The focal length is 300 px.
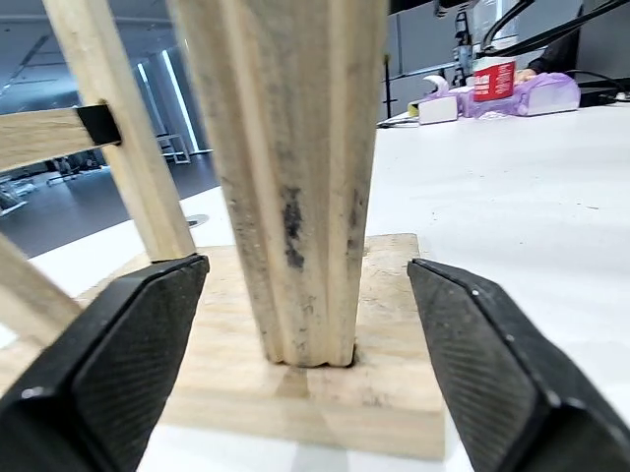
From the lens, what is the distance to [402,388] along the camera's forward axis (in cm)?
10.8

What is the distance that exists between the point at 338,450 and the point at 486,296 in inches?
3.31

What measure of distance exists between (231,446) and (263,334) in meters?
0.05

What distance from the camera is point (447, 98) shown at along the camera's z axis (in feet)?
2.45

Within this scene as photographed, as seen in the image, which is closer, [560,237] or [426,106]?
[560,237]

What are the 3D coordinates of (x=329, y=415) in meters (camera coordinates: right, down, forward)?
(0.006, 0.062, 0.112)

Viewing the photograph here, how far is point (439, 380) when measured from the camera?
0.07 metres

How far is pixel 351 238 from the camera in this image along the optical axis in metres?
0.09

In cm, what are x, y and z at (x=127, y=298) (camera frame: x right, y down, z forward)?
(-4.0, 1.0, 6.4)

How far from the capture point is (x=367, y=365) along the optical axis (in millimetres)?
102

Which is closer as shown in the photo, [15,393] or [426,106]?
[15,393]

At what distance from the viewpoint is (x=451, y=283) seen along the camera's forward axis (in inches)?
2.90

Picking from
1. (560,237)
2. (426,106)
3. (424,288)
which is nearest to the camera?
(424,288)

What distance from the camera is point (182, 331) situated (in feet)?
0.25

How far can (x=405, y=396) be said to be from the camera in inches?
4.16

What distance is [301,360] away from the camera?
102 mm

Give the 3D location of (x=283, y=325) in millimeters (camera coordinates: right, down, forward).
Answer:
(-12, 28, 109)

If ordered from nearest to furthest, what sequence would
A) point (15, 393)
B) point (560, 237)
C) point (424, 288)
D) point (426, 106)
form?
point (15, 393) → point (424, 288) → point (560, 237) → point (426, 106)

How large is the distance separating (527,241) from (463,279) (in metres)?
0.19

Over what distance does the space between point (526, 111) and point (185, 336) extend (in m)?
0.81

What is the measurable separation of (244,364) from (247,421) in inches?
0.88

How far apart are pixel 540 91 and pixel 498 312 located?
0.77 metres
